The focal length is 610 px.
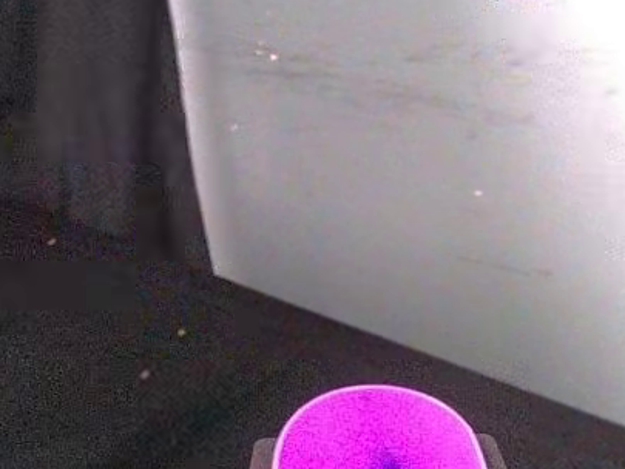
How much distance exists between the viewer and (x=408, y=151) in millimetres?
782

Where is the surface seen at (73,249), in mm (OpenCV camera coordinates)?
(-268, 17, 690)

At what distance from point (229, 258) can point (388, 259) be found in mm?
334

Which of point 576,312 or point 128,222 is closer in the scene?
point 576,312

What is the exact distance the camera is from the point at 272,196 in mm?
957

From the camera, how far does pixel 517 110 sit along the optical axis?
680 mm

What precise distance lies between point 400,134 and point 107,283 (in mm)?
401

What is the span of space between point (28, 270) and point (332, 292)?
0.45 metres

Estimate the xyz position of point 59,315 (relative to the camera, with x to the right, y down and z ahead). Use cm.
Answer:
(-22.8, 7.3, 55.4)

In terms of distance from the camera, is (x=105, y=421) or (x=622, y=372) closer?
(x=105, y=421)

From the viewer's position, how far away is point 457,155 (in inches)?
29.22

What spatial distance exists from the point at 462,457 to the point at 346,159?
71.6cm

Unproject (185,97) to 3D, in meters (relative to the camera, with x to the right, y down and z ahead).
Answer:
(-0.205, -0.222, 0.996)

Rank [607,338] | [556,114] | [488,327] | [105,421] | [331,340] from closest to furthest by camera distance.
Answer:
[105,421]
[331,340]
[556,114]
[607,338]
[488,327]

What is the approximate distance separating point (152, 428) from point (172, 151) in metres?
0.56

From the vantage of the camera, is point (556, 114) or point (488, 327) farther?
point (488, 327)

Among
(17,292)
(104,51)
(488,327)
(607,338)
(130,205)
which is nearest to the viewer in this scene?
(17,292)

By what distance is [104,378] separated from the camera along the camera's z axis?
46.7cm

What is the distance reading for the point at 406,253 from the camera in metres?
0.84

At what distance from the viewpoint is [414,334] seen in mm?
877

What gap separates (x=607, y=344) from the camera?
703 mm

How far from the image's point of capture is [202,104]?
3.229 ft

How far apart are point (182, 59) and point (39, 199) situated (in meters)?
0.31
